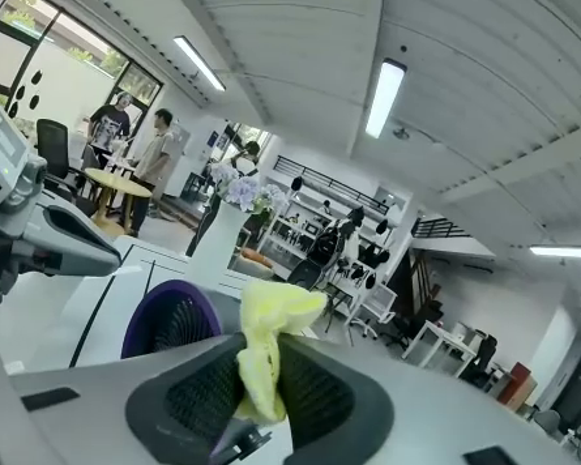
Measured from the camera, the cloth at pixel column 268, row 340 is 0.09 metres away.
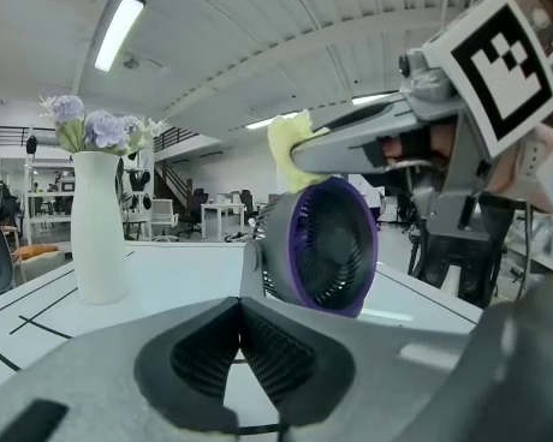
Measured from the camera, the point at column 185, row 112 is 3.18 metres away.
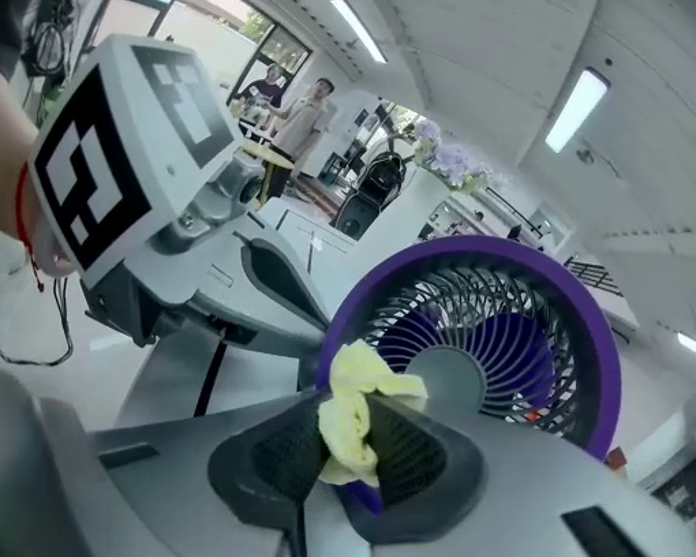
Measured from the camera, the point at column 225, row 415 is 0.07 metres away.
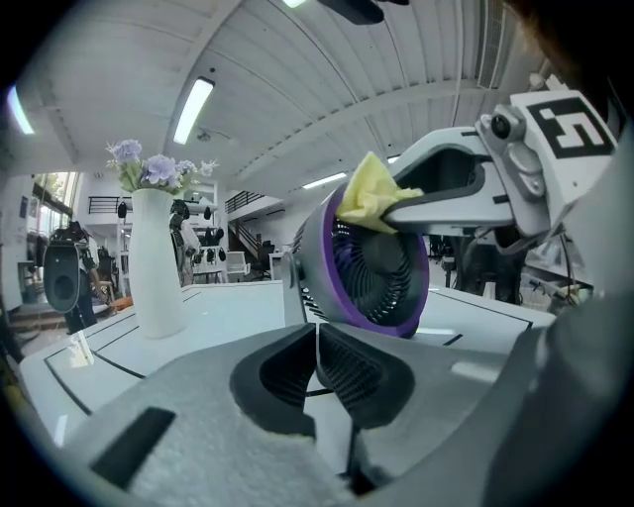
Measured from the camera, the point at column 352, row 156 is 3.07 metres away.
